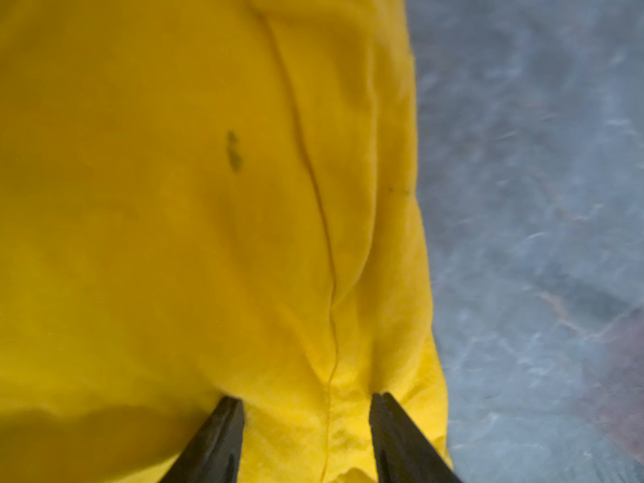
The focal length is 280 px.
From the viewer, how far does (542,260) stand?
0.400 ft

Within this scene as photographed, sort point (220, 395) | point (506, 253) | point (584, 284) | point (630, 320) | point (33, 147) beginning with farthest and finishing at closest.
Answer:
point (630, 320) → point (584, 284) → point (506, 253) → point (220, 395) → point (33, 147)

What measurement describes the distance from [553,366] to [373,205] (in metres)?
0.160

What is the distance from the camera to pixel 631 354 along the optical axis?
0.196 metres

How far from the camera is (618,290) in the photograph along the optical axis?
15.5 centimetres

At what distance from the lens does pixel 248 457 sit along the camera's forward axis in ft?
0.328

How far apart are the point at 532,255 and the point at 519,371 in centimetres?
7.1

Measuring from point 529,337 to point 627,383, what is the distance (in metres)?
0.150

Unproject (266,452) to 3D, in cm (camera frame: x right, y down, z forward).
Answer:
(-2.0, 7.2, 10.0)

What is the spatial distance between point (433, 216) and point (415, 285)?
0.022m

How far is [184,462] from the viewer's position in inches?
2.44

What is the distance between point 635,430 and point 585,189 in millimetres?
304

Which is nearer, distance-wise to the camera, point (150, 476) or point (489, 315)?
point (150, 476)

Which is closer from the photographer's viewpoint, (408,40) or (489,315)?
(408,40)

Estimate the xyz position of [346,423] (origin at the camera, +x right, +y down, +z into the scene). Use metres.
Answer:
(0.008, 0.061, 0.100)

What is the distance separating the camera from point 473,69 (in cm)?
7.8

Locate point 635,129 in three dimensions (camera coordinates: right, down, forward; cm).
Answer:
(11.5, -3.9, 11.1)

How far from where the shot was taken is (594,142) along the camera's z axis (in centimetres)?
10.5

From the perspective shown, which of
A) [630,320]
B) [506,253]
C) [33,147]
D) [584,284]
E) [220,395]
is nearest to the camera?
[33,147]

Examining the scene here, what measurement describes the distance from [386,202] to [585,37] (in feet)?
0.242

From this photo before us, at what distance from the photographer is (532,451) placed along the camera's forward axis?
0.204m

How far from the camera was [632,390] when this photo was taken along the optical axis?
0.738ft

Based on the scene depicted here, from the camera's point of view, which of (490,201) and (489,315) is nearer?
(490,201)
